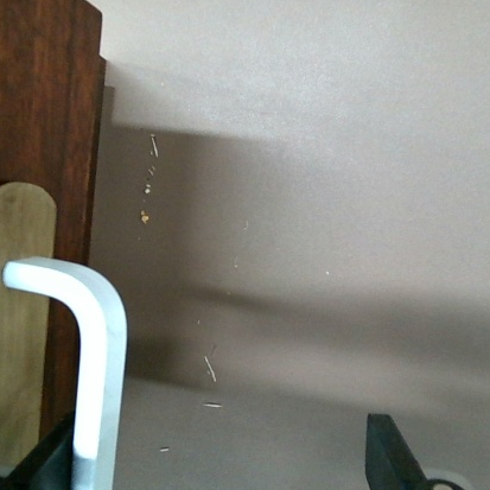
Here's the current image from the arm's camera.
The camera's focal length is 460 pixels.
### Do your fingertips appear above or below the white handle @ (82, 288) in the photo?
The fingertips appear below the white handle @ (82, 288) in the photo.

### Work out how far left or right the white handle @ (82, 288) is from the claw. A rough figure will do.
That's 4 centimetres left.

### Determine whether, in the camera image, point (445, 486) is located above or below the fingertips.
In the camera image, point (445, 486) is below the fingertips.

